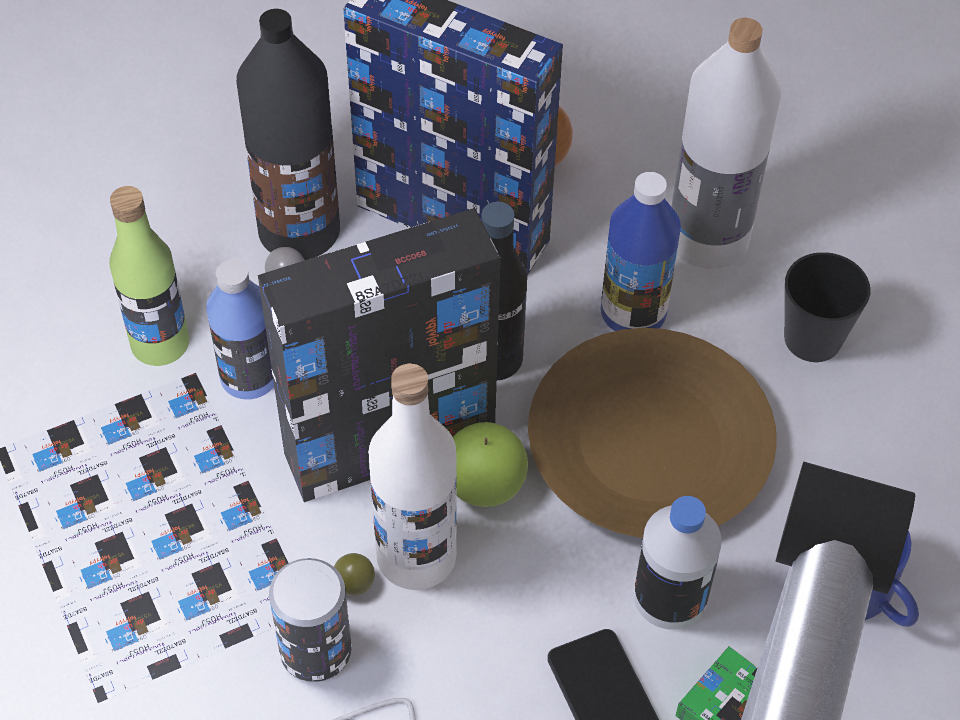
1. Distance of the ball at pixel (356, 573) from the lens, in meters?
1.70 meters
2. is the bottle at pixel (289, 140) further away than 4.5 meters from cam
No
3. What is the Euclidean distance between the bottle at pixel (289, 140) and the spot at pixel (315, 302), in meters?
0.29 meters
